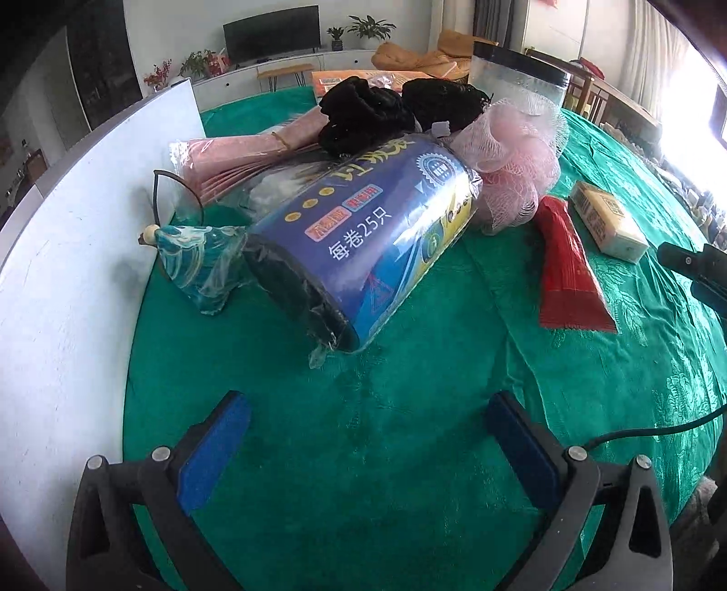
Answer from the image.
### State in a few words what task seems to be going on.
picking up or sorting household items

### Distance of the green tablecloth @ (409, 455) from the lens in meters?
0.100 m

### I need the actual distance from the red packet @ (568, 268) to the green tablecloth @ (409, 455), not the on-screen one. [meters]
0.121 m

### Can you tell if point (384, 516) is closer to the camera than point (582, 303)?
yep

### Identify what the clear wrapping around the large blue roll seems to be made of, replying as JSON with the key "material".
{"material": "plastic"}

### Which object, point (261, 468) or the red packet @ (568, 268), has more distance to the camera?
the red packet @ (568, 268)

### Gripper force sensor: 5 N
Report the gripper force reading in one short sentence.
The gripper force reading is 5 N.

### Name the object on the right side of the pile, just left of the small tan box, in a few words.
a red packet

